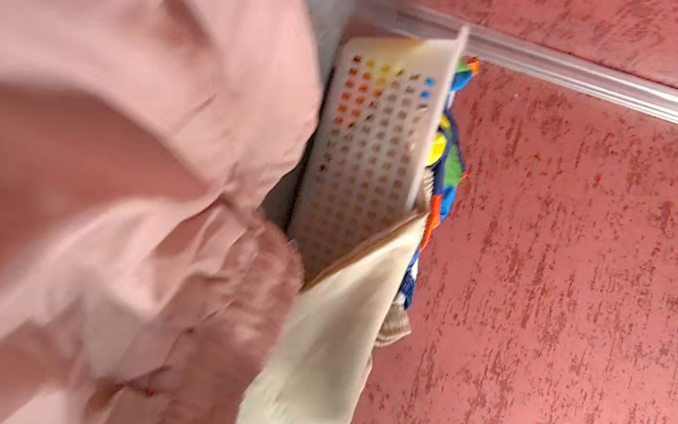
camera-to-pixel (x=166, y=264) distance: 188 mm.
depth of pixel (x=315, y=378): 436 mm.
range to pixel (x=562, y=136): 737 mm.
pixel (x=587, y=287) depth: 723 mm.
